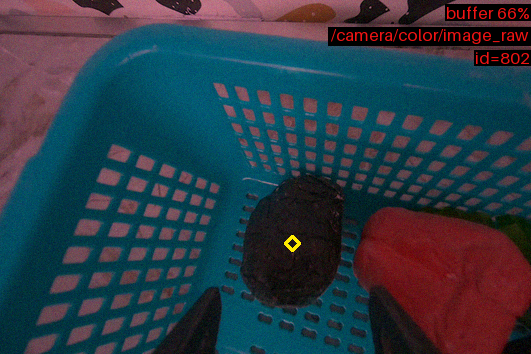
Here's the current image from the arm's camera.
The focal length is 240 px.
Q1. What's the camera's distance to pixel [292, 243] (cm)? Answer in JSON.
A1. {"result_cm": 12.1}

